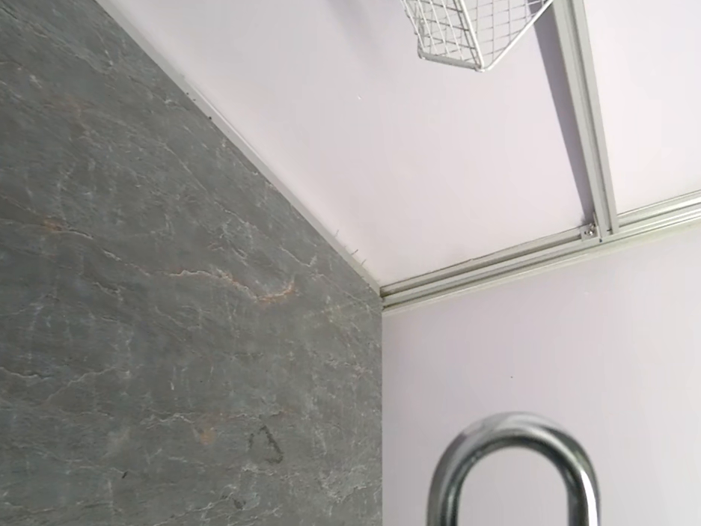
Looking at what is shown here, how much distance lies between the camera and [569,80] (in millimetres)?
533

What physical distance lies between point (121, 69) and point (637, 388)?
2.162 feet

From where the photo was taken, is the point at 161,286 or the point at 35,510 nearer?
the point at 35,510

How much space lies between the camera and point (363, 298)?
808 mm

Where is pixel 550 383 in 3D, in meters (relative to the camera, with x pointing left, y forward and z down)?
(-0.294, 0.687, 0.165)

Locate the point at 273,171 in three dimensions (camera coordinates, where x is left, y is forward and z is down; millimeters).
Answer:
(81, 689, -100)

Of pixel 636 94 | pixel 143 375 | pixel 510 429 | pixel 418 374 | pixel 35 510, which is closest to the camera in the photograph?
pixel 510 429

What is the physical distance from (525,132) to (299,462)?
1.509 feet

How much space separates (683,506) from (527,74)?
53.3 centimetres

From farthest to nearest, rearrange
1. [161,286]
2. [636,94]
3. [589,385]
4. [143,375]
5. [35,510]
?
[589,385], [636,94], [161,286], [143,375], [35,510]

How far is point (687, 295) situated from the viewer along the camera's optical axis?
63.7 centimetres

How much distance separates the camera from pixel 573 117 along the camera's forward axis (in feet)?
1.998

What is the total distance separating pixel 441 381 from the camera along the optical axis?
0.781m

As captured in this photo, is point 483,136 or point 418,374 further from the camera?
point 418,374

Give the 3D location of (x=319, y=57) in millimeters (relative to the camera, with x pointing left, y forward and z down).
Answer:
(22, 594, -200)

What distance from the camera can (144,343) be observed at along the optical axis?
45.4cm

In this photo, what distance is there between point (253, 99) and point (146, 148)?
0.155 metres

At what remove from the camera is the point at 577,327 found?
0.706m

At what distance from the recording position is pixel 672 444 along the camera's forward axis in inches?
21.96

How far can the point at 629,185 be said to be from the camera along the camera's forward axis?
67.5cm

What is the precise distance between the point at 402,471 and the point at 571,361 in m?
0.290
